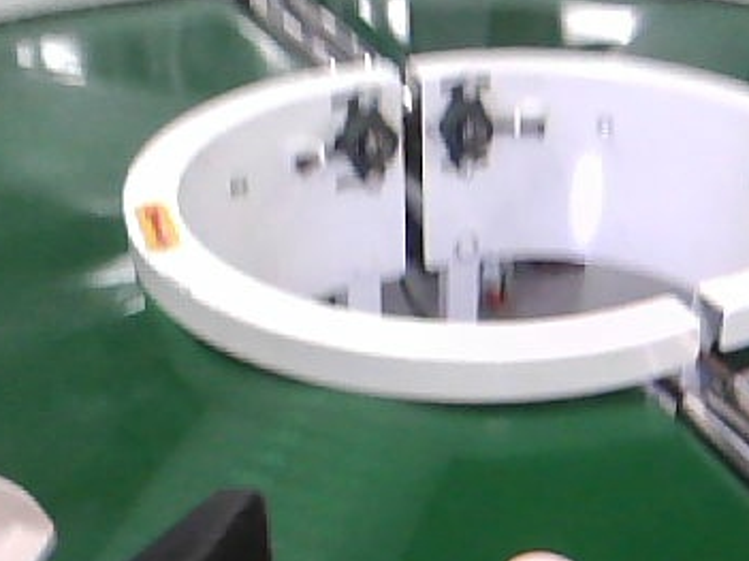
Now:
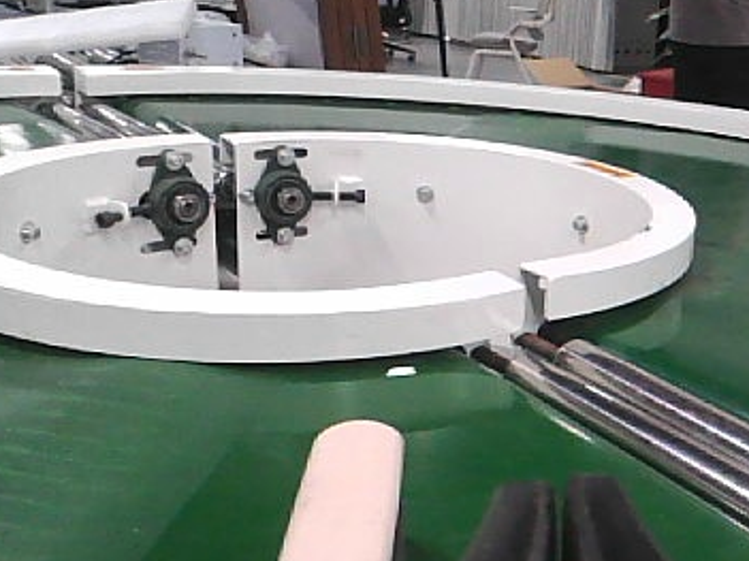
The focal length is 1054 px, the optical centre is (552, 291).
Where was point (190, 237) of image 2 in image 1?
[380, 170]
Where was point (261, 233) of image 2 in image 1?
[445, 167]
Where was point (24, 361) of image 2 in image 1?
[244, 383]
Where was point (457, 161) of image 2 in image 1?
[639, 96]
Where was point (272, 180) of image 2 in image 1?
[456, 116]
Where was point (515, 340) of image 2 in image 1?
[690, 364]
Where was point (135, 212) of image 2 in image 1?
[331, 153]
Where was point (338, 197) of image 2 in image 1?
[519, 129]
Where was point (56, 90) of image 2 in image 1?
out of view
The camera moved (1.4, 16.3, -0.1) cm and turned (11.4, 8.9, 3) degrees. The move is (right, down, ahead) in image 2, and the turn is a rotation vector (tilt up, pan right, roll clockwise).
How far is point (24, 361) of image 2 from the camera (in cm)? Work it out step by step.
Match in image 1: (244, 383)
Lens distortion: small
Without the rotation = (244, 383) rotated by (-11.4, -8.9, -3) degrees = (50, 637)
Shift in y = 637 - 361 = 276 px
Pixels from centre = 637 - 291 = 346 px
Depth = (focal length * move down - pixels from centre * move ahead) / shift = (1054 * 16.3 - 346 * (-0.1)) / 276 = (17180.2 - (-34.6)) / 276 = 17214.8 / 276 = 62.4 cm
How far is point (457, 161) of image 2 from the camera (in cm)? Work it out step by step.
Match in image 1: (639, 96)
Lens distortion: small
Without the rotation = (639, 96) rotated by (-11.4, -8.9, -3) degrees = (470, 308)
Shift in y = 308 - 161 = 147 px
Pixels from centre = 308 - 291 = 17 px
Depth = (focal length * move down - pixels from centre * move ahead) / shift = (1054 * 16.3 - 17 * (-0.1)) / 147 = (17180.2 - (-1.7)) / 147 = 17181.9 / 147 = 116.9 cm
